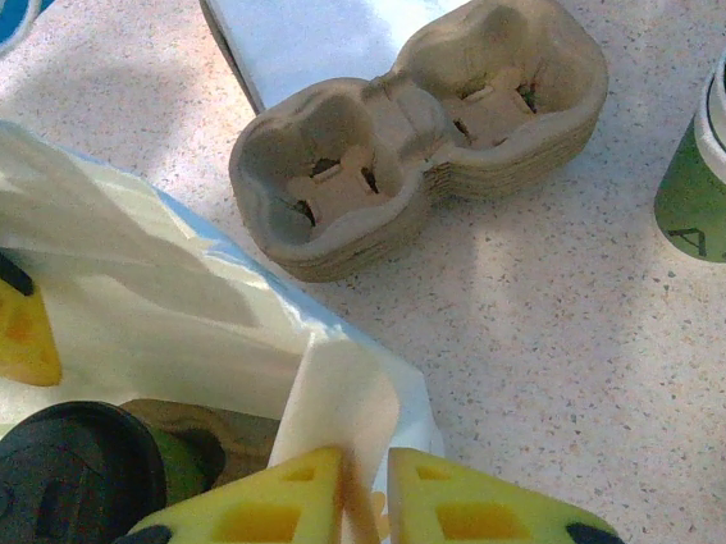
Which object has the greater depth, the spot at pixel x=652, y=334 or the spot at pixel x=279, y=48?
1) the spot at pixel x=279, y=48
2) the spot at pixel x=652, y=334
1)
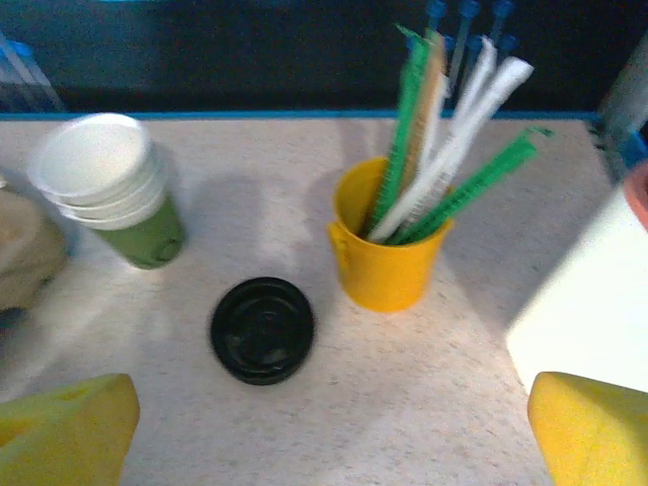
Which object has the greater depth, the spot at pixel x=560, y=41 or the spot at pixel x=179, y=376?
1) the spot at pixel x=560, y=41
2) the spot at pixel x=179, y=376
1)
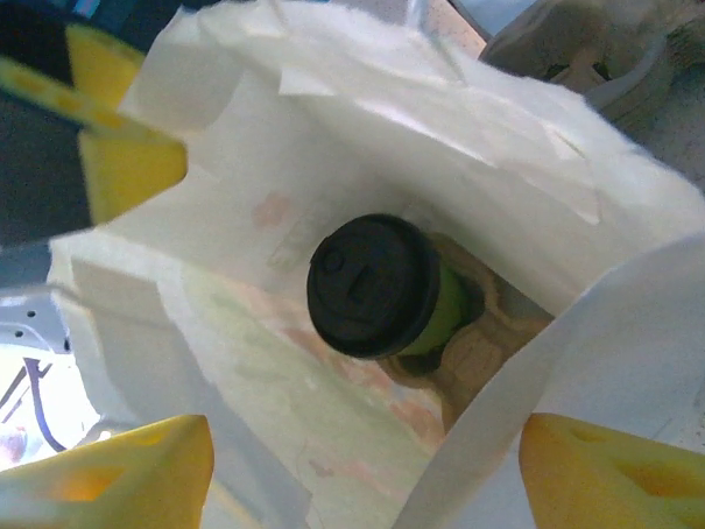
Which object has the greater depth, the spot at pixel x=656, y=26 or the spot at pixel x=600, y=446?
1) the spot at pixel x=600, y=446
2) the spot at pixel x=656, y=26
2)
